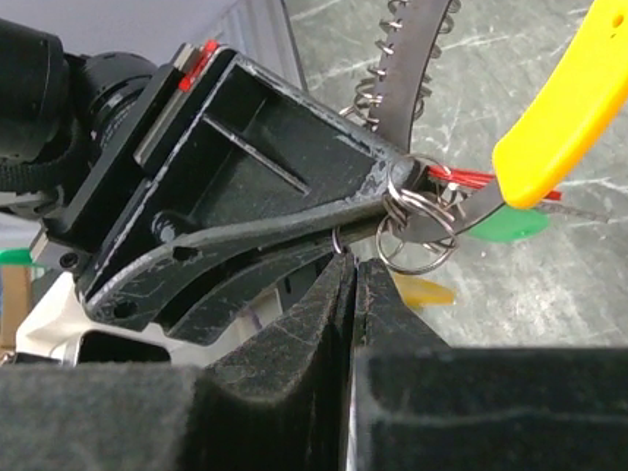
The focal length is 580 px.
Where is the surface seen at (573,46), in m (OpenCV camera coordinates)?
(0.052, -0.038, 0.108)

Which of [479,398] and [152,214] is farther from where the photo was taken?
[152,214]

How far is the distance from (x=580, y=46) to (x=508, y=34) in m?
0.367

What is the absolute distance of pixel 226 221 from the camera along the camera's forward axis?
0.192m

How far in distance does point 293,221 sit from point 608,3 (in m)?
0.098

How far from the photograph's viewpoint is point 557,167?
0.354ft

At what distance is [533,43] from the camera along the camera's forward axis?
42.0 cm

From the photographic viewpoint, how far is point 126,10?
0.664 metres

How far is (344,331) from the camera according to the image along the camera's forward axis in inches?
3.93

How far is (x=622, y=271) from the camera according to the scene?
1.183ft

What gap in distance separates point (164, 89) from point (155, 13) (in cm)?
53.6

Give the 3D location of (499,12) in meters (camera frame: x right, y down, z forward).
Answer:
(0.151, -0.182, 0.443)

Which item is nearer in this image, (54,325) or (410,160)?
(410,160)

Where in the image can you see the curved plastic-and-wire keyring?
[606,54]

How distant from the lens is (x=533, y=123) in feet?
0.373

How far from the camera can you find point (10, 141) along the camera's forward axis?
242mm

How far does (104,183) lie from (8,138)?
6.5 centimetres

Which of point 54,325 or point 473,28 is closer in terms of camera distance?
point 54,325
